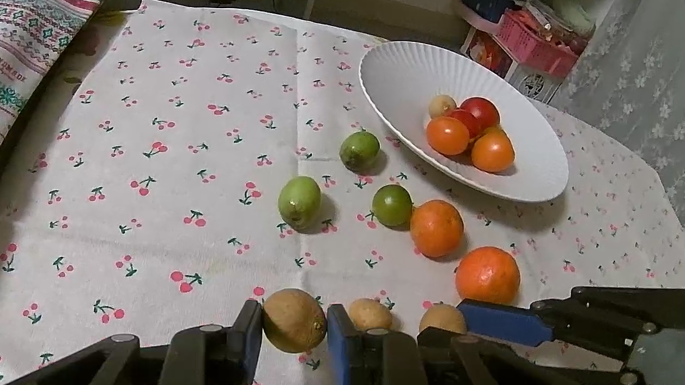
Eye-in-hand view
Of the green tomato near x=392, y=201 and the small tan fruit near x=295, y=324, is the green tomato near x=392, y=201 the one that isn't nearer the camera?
Yes.
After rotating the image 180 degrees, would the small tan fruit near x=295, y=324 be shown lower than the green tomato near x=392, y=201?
No.
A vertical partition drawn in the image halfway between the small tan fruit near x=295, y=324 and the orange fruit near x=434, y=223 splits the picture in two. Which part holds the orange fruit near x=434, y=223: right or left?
Right.
